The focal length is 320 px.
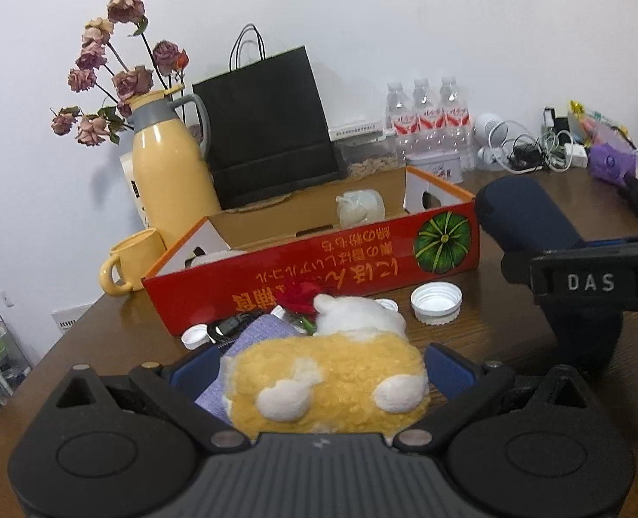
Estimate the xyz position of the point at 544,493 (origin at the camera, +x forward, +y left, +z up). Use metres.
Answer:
(0.033, -0.039, -0.040)

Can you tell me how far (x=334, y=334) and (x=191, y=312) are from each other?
0.194 meters

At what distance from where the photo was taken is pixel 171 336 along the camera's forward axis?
0.315 metres

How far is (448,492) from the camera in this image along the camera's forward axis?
0.133 feet

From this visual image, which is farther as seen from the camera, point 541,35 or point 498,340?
point 541,35

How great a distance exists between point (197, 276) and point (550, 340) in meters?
0.295

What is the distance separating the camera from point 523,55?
559 millimetres

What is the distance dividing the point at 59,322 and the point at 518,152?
1.660 metres

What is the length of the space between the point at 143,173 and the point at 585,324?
0.596m

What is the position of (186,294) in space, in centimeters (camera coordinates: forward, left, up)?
(28.5, 12.5, -3.3)

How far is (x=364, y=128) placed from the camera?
53.8 centimetres

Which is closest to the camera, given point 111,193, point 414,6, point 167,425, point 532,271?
point 167,425

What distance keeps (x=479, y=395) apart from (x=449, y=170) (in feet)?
1.922

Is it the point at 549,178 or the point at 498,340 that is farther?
the point at 549,178

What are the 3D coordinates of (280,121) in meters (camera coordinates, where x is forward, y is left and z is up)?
(0.582, 0.075, 0.267)

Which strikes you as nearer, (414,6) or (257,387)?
(257,387)

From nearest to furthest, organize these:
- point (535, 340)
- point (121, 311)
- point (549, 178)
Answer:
1. point (535, 340)
2. point (121, 311)
3. point (549, 178)

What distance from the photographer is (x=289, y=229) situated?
0.499 m

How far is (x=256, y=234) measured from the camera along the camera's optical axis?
501 millimetres

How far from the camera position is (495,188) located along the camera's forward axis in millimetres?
176

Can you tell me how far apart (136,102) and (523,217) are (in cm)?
58.9

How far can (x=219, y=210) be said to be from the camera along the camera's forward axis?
57.5 centimetres

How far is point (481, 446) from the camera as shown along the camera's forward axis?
0.050m
